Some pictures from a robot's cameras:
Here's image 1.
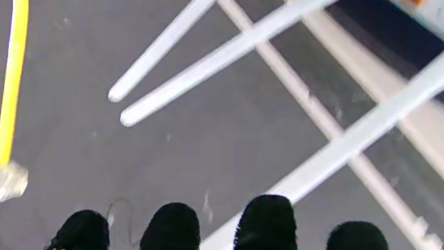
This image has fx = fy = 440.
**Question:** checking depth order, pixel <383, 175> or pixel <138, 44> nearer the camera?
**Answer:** Pixel <383, 175>

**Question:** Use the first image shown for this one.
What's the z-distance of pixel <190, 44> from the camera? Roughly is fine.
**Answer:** 0.58 m

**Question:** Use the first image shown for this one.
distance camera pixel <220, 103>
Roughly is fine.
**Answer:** 0.55 m

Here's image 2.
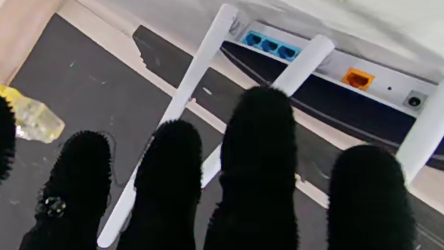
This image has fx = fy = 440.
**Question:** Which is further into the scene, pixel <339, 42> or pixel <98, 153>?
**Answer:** Pixel <339, 42>

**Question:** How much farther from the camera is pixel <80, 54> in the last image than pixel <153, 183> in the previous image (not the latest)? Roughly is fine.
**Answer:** 0.11 m

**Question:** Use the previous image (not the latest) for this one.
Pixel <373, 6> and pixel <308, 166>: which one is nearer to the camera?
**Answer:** Pixel <308, 166>

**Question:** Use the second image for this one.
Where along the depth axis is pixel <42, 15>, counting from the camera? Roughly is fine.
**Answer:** 0.69 m

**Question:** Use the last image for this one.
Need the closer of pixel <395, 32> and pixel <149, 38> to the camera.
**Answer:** Pixel <395, 32>

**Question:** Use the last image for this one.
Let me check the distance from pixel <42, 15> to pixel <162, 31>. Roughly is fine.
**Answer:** 0.26 m

